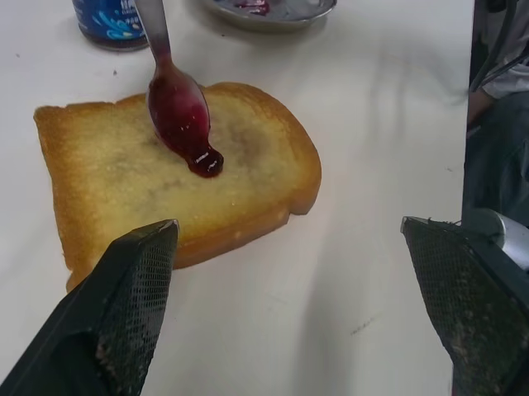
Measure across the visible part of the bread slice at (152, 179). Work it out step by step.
Physical size ≈ 13.6 cm
Edges: (54, 199), (315, 148)
Size in the image = √((315 − 54)² + (199 − 148)²) = 266 px
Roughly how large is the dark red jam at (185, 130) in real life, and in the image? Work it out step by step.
Physical size ≈ 5.0 cm
Edges: (166, 73), (200, 175)
Size in the image = √((200 − 166)² + (175 − 73)²) = 108 px
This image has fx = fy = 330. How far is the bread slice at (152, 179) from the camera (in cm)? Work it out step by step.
Depth = focal length × physical size / size in the image = 330 × 13.6 / 266 = 16.9 cm
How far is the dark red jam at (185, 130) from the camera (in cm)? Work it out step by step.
Depth = focal length × physical size / size in the image = 330 × 5.0 / 108 = 15.3 cm
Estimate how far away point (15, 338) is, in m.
0.131
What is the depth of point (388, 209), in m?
0.198
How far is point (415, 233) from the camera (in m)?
0.097
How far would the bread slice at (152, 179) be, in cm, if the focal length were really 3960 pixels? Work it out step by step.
Depth = focal length × physical size / size in the image = 3960 × 13.6 / 266 = 202.5 cm
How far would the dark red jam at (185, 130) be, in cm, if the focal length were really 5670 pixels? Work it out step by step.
Depth = focal length × physical size / size in the image = 5670 × 5.0 / 108 = 262.5 cm
